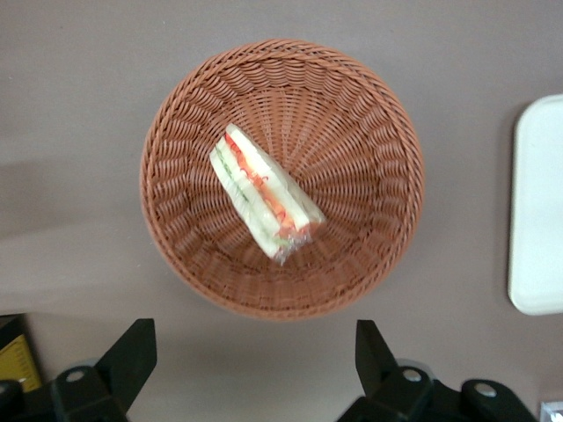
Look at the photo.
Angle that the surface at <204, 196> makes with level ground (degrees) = 9
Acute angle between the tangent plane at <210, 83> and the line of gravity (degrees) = 28
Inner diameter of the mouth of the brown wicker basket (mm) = 273
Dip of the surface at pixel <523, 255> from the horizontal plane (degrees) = 4
